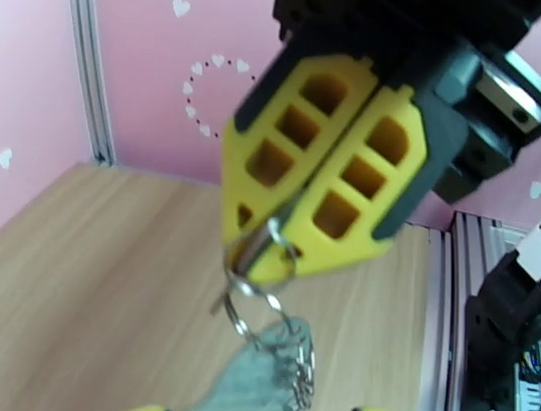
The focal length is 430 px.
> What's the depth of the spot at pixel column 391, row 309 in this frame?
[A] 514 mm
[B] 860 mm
[A]
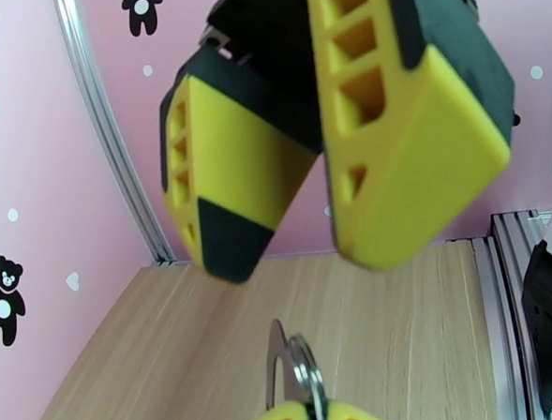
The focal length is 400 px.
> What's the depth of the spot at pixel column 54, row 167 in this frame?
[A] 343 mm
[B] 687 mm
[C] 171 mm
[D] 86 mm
[B]
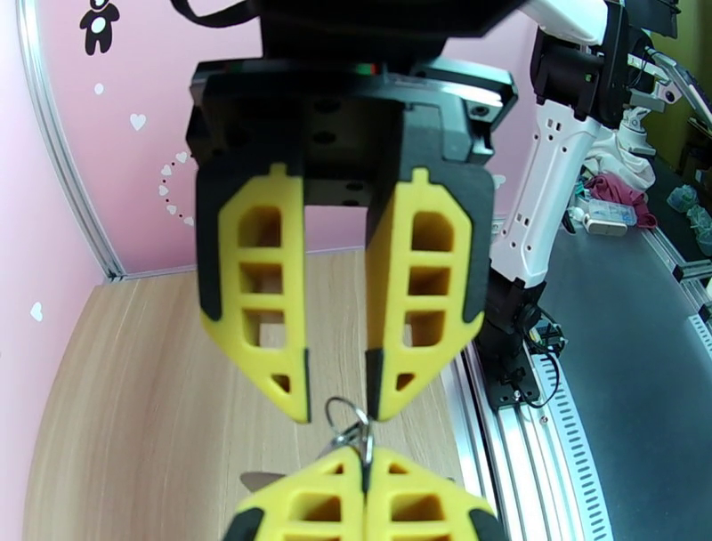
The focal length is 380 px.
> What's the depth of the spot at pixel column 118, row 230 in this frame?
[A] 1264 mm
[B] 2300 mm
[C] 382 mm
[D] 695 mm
[D]
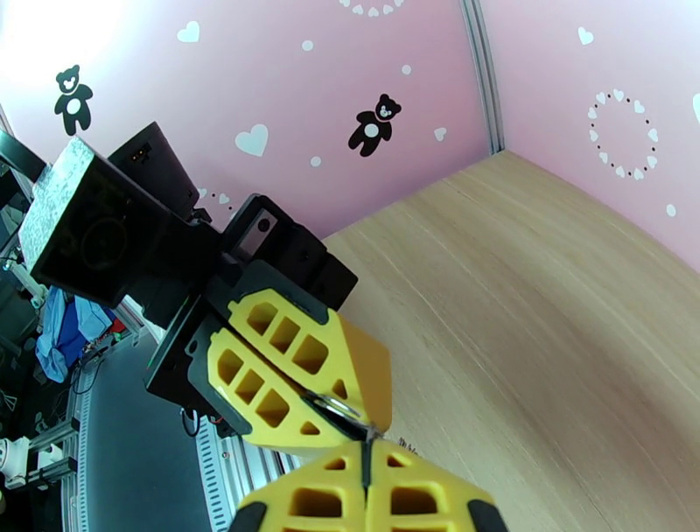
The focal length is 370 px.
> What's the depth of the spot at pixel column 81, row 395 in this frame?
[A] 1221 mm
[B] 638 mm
[B]
